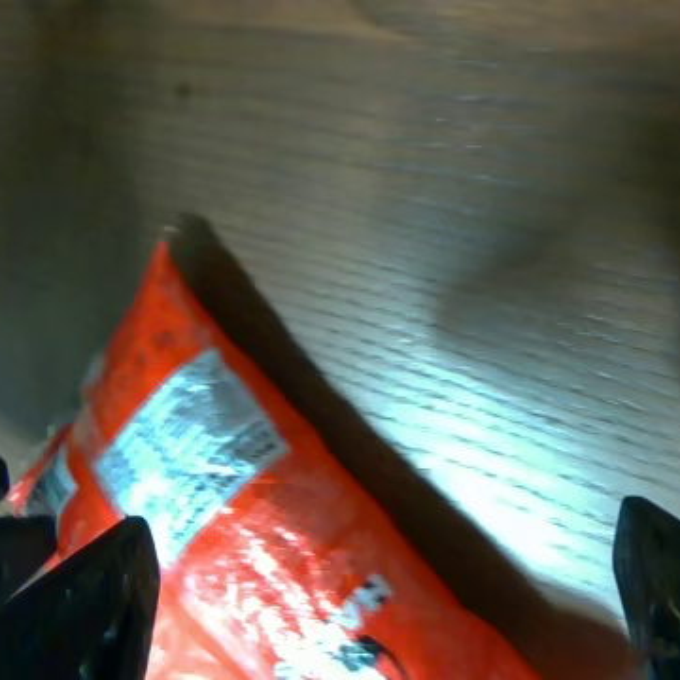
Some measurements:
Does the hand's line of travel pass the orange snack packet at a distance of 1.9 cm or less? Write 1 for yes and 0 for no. 0
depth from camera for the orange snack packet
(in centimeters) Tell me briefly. Its depth is about 13.5 cm.
